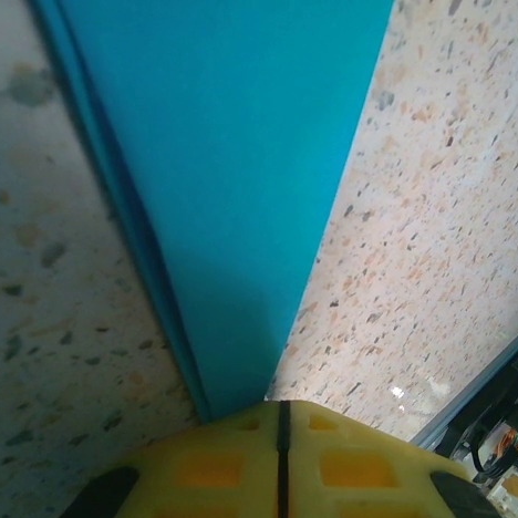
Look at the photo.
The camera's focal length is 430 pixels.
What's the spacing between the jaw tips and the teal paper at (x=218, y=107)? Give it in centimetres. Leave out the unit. 6.9
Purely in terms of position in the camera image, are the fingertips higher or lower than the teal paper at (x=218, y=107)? lower
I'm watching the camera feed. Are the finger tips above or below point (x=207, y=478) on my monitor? above
